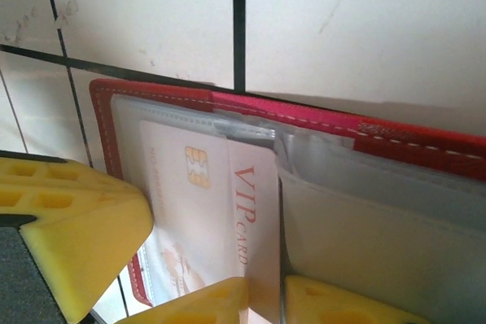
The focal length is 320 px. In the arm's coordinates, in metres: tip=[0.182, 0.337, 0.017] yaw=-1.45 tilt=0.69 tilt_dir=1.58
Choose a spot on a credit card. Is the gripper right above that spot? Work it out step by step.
Credit card: at (216, 211)
Going straight down, the gripper lands at: (267, 292)
Gap right in the image ≈ -0.017 m
Gap up in the image ≈ 0.021 m
Image right, in the arm's axes = (cos(yaw), sin(yaw)) = (cos(-1.45), sin(-1.45)) = (0.121, -0.993)
Image up, in the arm's axes = (-sin(yaw), cos(yaw)) = (0.993, 0.121)
Move = gap right × image right + gap up × image up = -0.017 × (0.121, -0.993) + 0.021 × (0.993, 0.121) = (0.019, 0.019) m
Goal = tip + move = (0.182, 0.337) + (0.019, 0.019) = (0.201, 0.356) m
Distance to move = √(0.019² + 0.019²) = 0.027 m
Lined up (within 0.02 m)? 0.027 ≥ 0.02, so no
